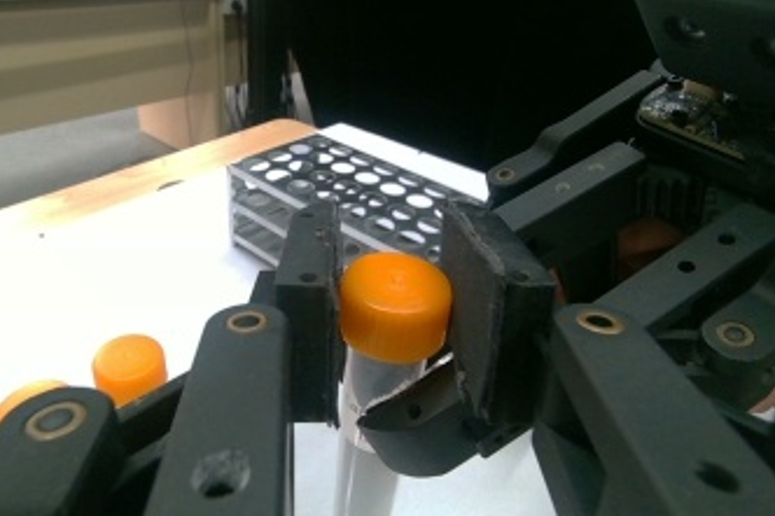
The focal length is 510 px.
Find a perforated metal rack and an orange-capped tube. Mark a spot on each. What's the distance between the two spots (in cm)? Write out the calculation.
Perforated metal rack: at (306, 171), depth ≈ 38.1 cm
Orange-capped tube: at (395, 288), depth ≈ 9.1 cm
Offset in the image plane ≈ 6.7 cm
Depth offset = 38.1 - 9.1 = 29.0 cm
Straight-line distance = √(offset in the image plane² + depth offset²) = √(6.7² + 29.0²) = 29.8 cm
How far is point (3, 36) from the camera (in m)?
1.30
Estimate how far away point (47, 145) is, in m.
2.16
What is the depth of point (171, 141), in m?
2.17
